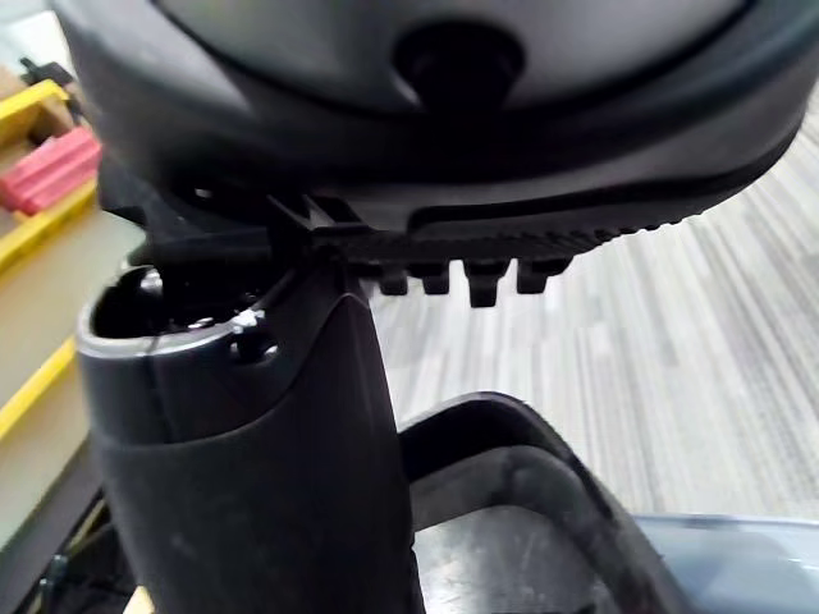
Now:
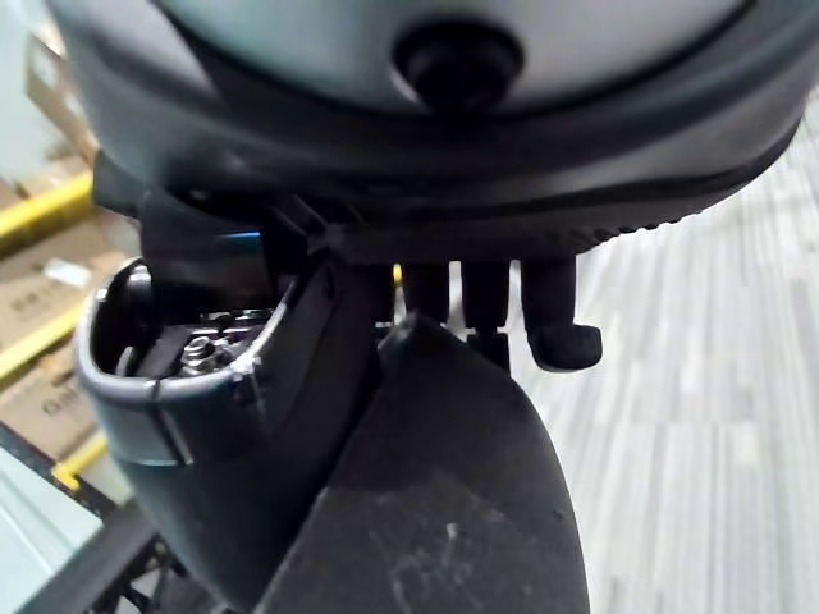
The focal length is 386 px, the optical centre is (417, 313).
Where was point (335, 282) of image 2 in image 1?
on the gripper
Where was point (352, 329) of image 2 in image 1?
moved
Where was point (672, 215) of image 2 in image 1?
on the gripper
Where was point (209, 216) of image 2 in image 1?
on the gripper
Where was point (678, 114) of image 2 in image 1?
on the gripper
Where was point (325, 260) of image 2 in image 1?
on the gripper
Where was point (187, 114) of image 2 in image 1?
on the gripper
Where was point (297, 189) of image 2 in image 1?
on the gripper
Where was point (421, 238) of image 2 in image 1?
on the gripper
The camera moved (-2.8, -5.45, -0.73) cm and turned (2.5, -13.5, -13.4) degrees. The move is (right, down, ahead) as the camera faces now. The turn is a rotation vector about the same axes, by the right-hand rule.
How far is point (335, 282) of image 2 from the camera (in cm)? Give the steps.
Same point in image 1: it moves with the camera, so can't triangulate
Depth by eye ≈ 6.4 cm
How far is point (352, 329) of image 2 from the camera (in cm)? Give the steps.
Same point in image 1: it moved, so can't triangulate
Depth by eye ≈ 6.8 cm
